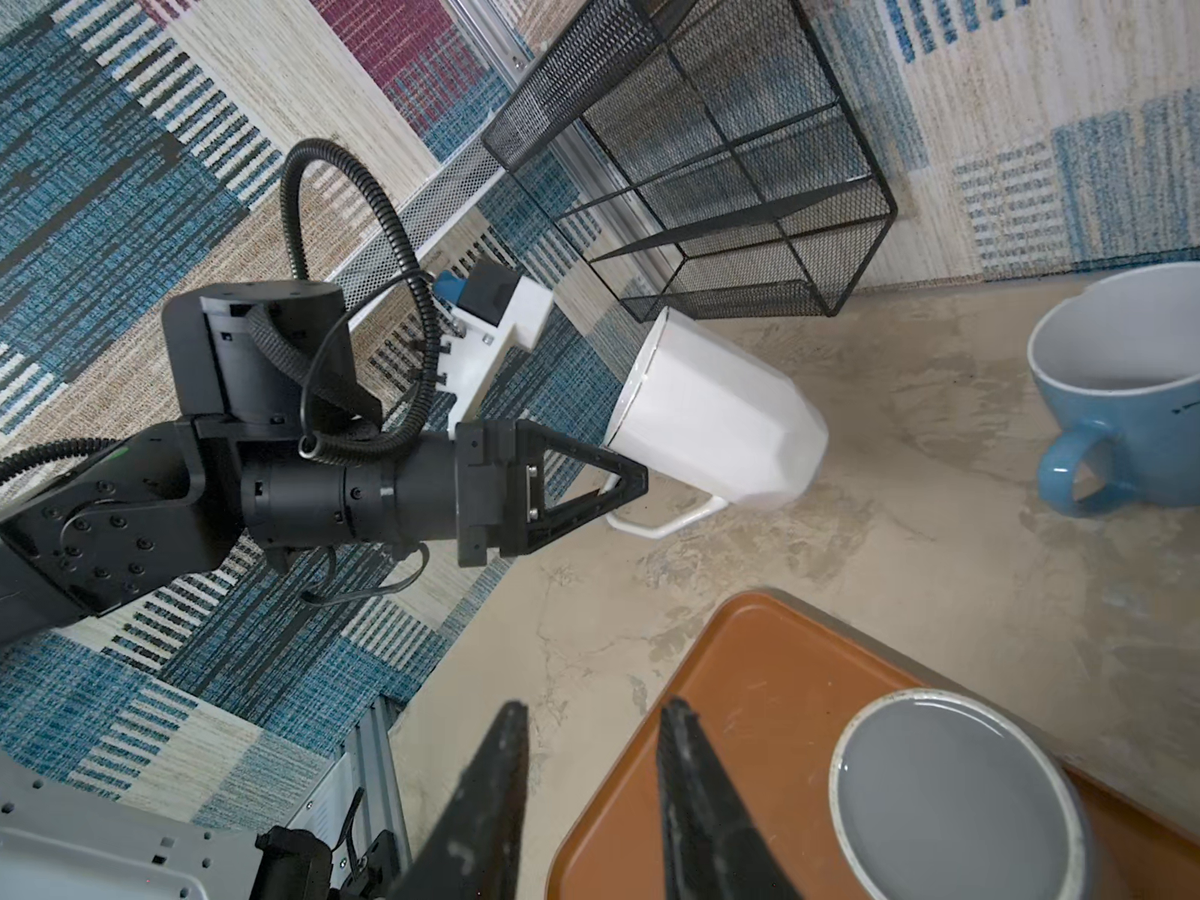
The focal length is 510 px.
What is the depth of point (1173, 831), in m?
0.204
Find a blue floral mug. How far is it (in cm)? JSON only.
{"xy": [1153, 358], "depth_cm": 27.2}
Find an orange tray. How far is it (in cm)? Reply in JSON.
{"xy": [778, 679], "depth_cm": 35.8}
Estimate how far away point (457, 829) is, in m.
0.063
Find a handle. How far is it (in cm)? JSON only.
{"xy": [1078, 442], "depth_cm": 24.4}
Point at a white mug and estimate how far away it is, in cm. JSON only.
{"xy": [714, 420], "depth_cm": 26.2}
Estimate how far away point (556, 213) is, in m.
0.754
